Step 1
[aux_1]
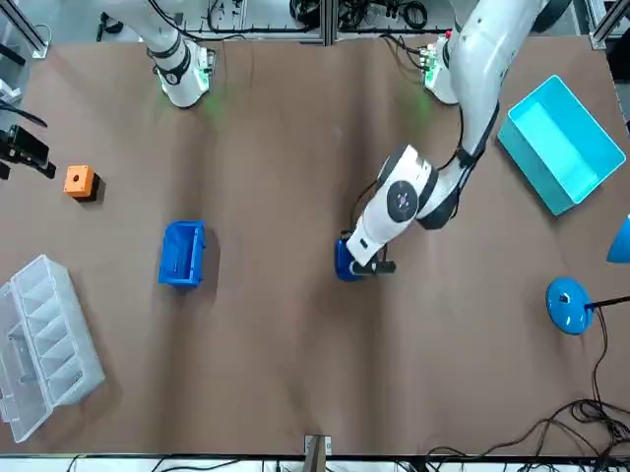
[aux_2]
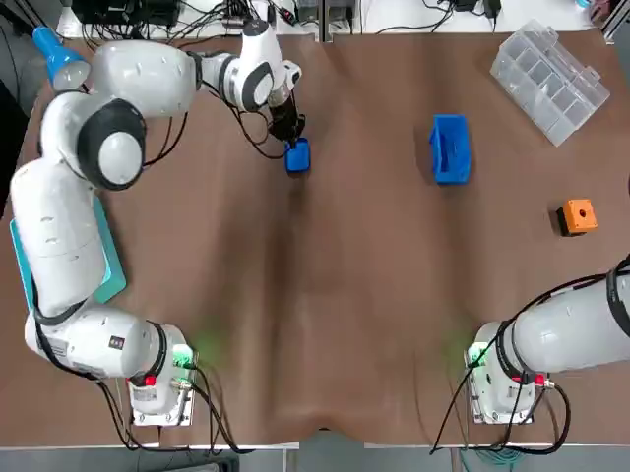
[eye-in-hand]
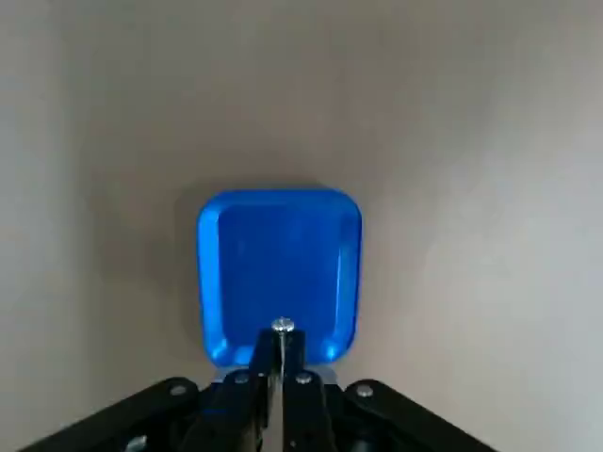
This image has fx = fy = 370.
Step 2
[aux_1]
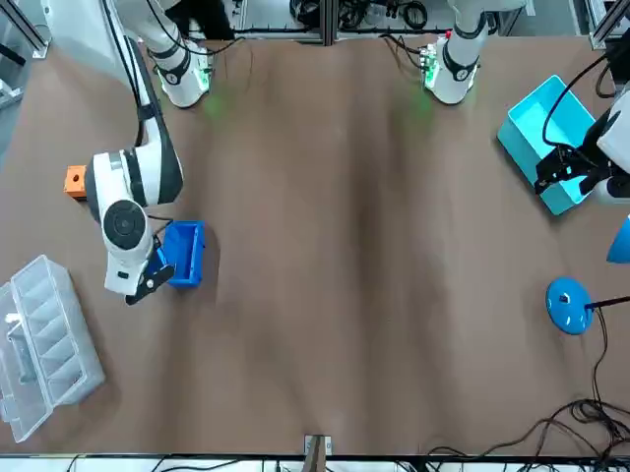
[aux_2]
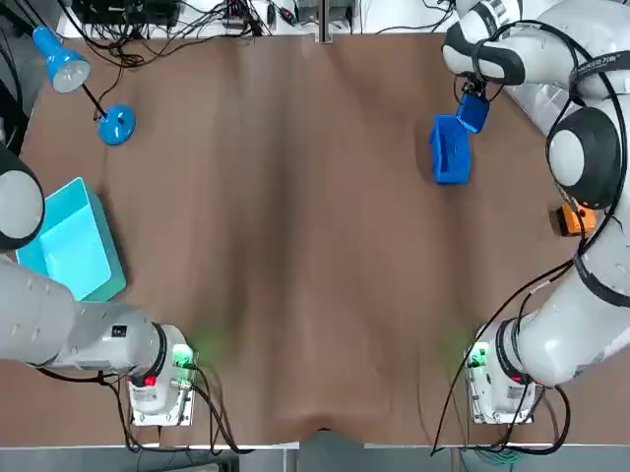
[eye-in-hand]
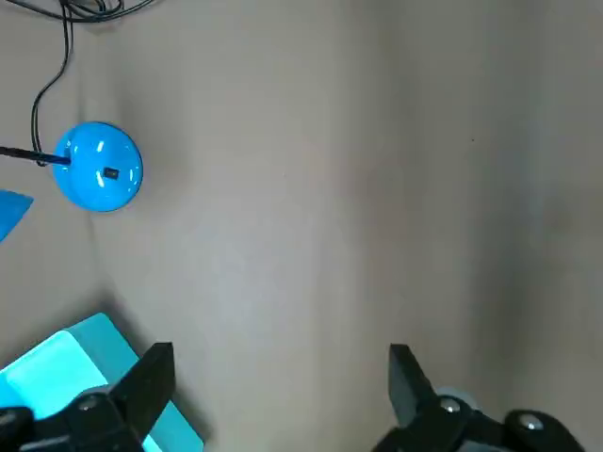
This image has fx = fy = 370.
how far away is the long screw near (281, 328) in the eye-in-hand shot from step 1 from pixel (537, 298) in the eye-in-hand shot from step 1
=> 19.6 cm
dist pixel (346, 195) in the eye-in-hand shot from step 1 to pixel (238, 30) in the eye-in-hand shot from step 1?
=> 9.8 cm or so.
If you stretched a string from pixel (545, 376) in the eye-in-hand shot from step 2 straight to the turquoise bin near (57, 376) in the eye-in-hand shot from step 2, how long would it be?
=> That's roughly 84.2 cm.
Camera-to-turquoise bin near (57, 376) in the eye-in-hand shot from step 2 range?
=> I'd say 62.5 cm.
